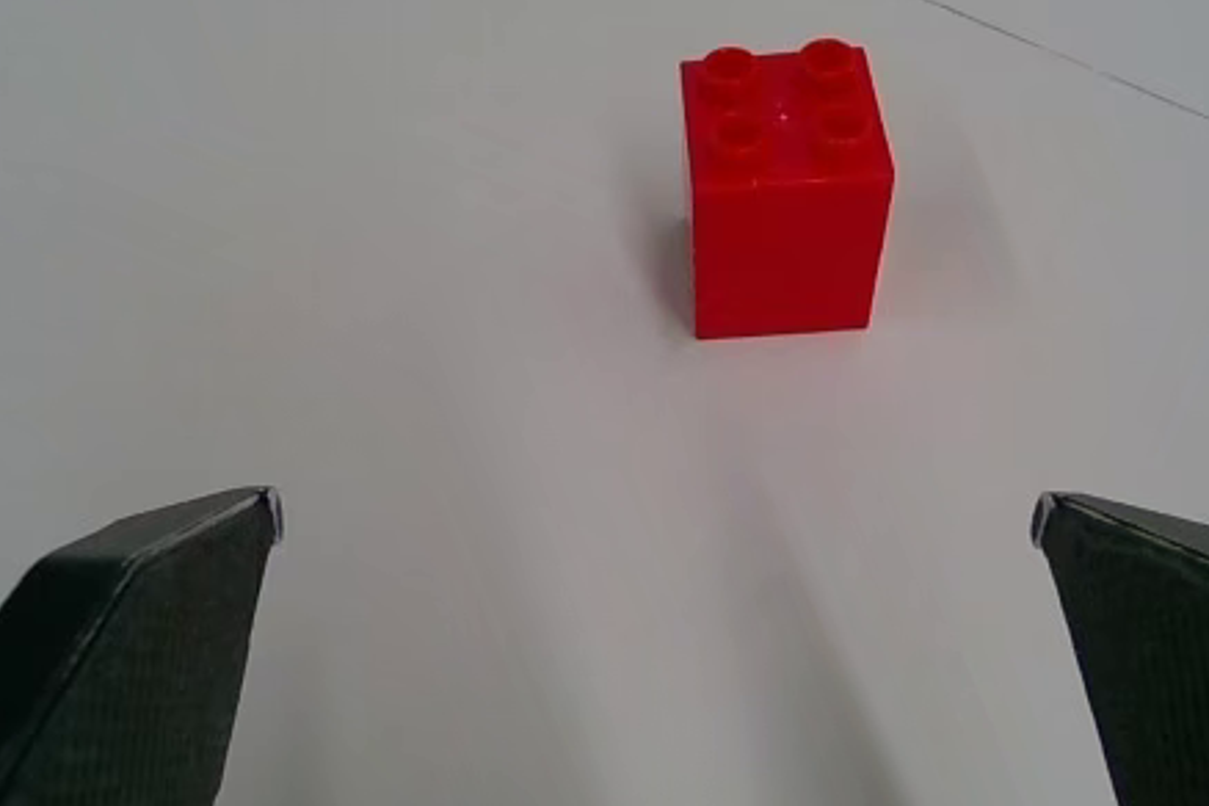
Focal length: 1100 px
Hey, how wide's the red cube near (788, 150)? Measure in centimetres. 3.0 cm
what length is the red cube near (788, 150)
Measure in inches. 1.8 in
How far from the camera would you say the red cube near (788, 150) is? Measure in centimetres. 16.4 cm
